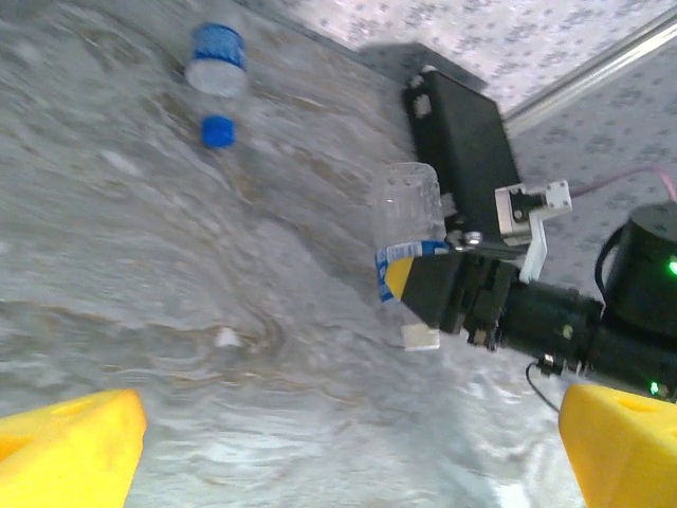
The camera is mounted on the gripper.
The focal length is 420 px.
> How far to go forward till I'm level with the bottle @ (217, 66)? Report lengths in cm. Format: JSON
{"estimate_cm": 36.5}
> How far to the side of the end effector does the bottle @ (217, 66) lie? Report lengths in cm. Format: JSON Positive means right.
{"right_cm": -12.7}
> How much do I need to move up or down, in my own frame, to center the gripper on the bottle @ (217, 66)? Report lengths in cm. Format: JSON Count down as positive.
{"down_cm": -6.4}
